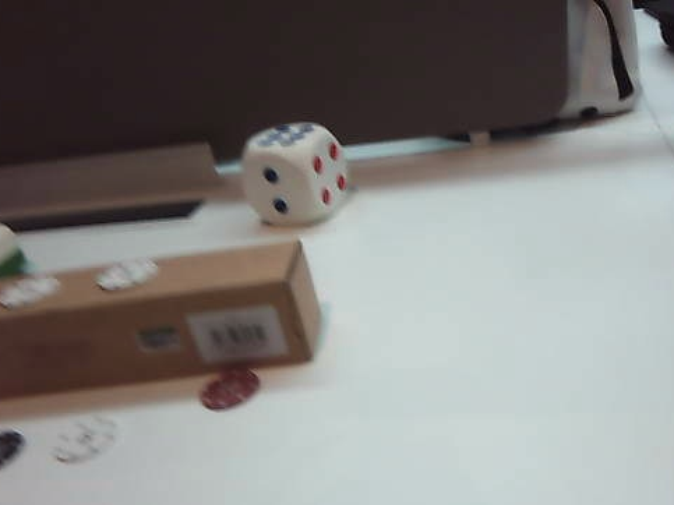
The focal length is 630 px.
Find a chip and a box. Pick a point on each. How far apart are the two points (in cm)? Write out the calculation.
Chip: pixel (229, 389), depth ≈ 42.5 cm
Box: pixel (126, 336), depth ≈ 42.9 cm
Gap across the image ≈ 7.9 cm
Depth gap = 42.9 − 42.5 = 0.4 cm
Straight-line distance = √(gap across the image² + depth gap²) = √(7.9² + 0.4²) = 7.9 cm
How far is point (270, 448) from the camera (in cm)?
37.2
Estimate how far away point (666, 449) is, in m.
0.325
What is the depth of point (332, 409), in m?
0.393
